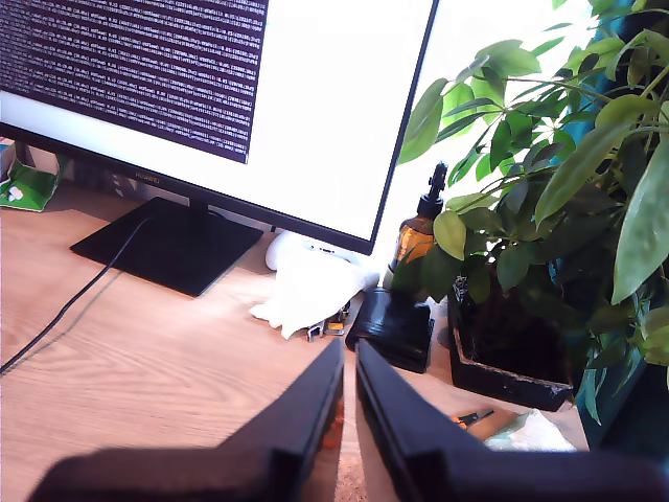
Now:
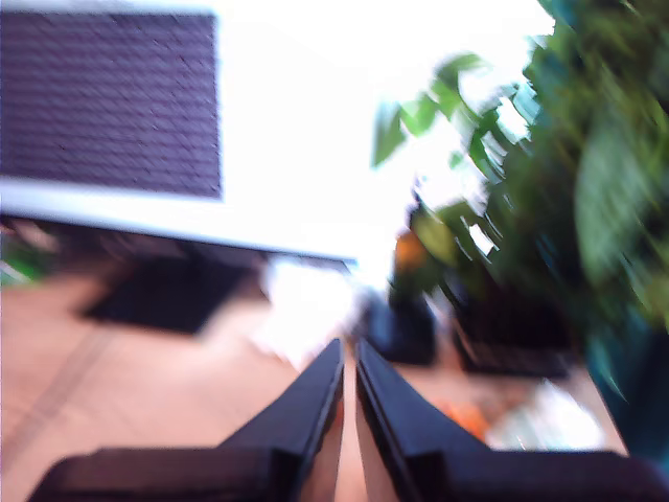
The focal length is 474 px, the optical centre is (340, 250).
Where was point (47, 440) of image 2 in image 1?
[34, 371]
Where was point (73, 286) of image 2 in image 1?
[79, 219]
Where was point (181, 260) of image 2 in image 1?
[190, 214]
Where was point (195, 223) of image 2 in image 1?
[214, 181]
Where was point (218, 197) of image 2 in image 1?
[242, 159]
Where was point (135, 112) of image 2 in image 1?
[173, 57]
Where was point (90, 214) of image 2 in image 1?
[109, 152]
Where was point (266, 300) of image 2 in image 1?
[269, 269]
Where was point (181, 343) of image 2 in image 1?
[179, 297]
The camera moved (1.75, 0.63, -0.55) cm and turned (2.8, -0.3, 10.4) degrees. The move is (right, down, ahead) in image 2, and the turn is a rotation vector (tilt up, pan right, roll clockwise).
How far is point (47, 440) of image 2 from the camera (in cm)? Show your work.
In image 1: (34, 371)
Lens distortion: small
With the camera's turn undone = (34, 371) rotated by (-2.8, 0.3, -10.4) degrees = (62, 450)
Shift in x = 62 - 47 = 15 px
Pixels from centre = 62 - 340 = -278 px
Depth = (focal length · move right - pixels from centre · move ahead) / shift = (474 · 1.75 - (-278) · (-0.55)) / 15 = (829.5 - 152.9) / 15 = 676.6 / 15 = 45.1 cm
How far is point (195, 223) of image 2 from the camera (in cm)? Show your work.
In image 1: (214, 181)
Lens distortion: small
With the camera's turn undone = (214, 181) rotated by (-2.8, 0.3, -10.4) degrees = (209, 228)
Shift in x = 209 - 195 = 14 px
Pixels from centre = 209 - 340 = -131 px
Depth = (focal length · move right - pixels from centre · move ahead) / shift = (474 · 1.75 - (-131) · (-0.55)) / 14 = (829.5 - 72.05) / 14 = 757.45 / 14 = 54.1 cm
